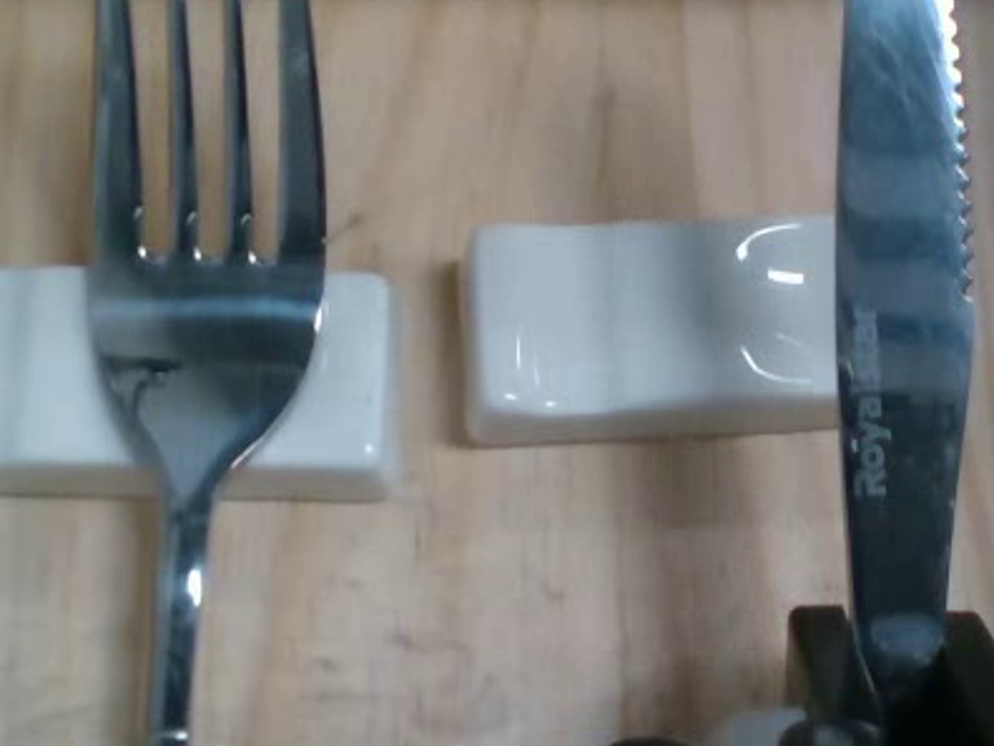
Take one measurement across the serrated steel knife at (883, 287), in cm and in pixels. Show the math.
Physical span ≈ 1.4 cm
Edges: (837, 287), (970, 287)
Span in pixels = 970 − 837 = 133 px
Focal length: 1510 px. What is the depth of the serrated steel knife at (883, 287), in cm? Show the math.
Depth = focal length × physical span / span in pixels = 1510 × 1.4 / 133 = 15.9 cm
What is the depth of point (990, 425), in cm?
25.4
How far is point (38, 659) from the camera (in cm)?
22.9
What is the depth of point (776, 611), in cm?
24.2
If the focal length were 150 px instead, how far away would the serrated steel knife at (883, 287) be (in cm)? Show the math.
Depth = focal length × physical span / span in pixels = 150 × 1.4 / 133 = 1.6 cm
